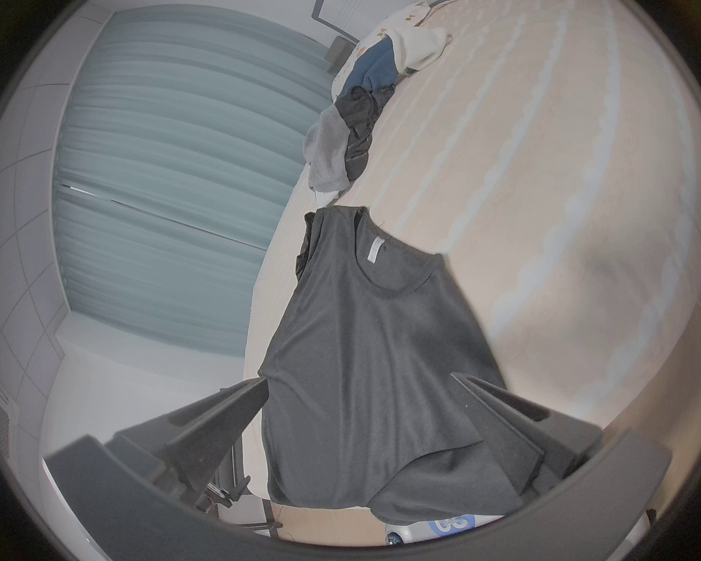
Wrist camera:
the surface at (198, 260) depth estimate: 150 cm
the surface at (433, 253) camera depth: 17 cm
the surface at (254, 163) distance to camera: 124 cm
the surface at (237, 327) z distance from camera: 210 cm
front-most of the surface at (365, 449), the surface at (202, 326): The surface at (365, 449)
